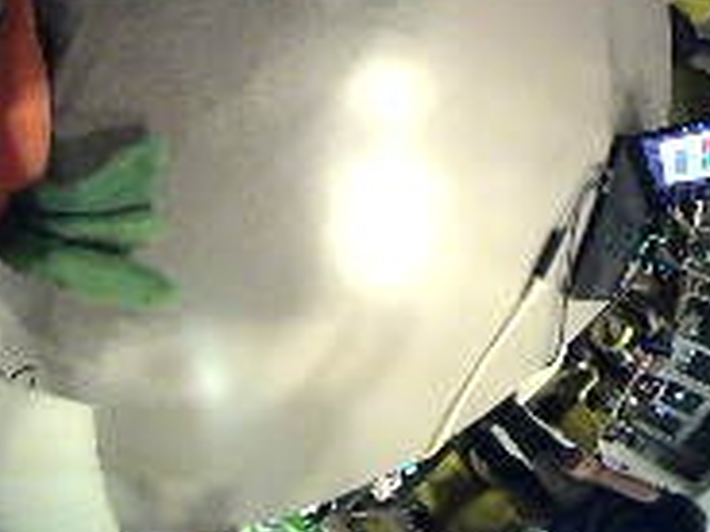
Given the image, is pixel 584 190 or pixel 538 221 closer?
pixel 538 221

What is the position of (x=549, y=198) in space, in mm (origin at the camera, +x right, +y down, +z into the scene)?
(203, -65, 255)

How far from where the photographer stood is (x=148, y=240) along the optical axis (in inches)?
5.11

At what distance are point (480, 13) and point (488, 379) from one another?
39.1 cm

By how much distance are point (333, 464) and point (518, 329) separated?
260 millimetres

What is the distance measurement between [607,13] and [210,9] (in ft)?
1.527

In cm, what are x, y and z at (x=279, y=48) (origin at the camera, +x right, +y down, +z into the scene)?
(-4.1, -10.2, 11.5)

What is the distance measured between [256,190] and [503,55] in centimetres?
20.3

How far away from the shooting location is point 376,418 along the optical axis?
10.35 inches

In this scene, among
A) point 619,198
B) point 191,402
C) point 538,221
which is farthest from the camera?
point 619,198

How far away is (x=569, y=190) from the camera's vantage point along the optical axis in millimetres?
269

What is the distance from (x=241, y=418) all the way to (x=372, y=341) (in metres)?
0.112

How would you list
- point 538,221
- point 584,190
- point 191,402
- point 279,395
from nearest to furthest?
point 191,402 < point 279,395 < point 538,221 < point 584,190

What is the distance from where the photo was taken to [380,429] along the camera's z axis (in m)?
0.274

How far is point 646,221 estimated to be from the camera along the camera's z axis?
471 mm

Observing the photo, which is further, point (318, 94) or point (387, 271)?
point (387, 271)

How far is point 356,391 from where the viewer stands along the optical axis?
23.5 cm

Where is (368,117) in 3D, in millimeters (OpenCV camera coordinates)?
(6, -82, 148)

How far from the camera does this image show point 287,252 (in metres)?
0.163

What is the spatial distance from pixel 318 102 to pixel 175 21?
83 millimetres

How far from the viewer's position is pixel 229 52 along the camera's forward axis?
0.108 metres

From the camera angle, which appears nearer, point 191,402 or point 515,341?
point 191,402

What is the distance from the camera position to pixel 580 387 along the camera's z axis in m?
1.962
